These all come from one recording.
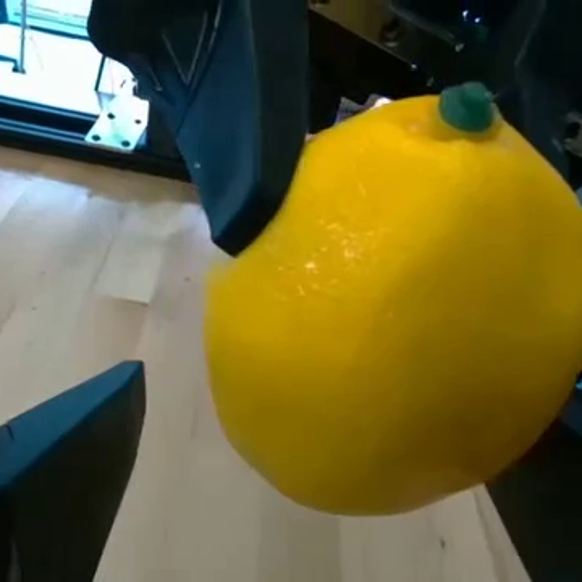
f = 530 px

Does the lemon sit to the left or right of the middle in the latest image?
right
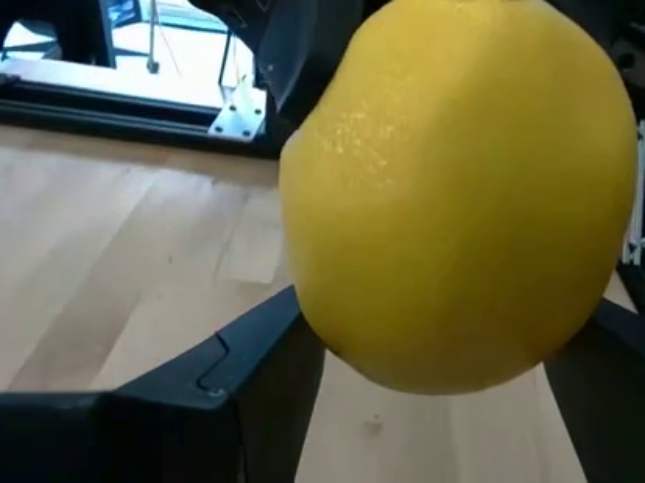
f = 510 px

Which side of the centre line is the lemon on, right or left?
right
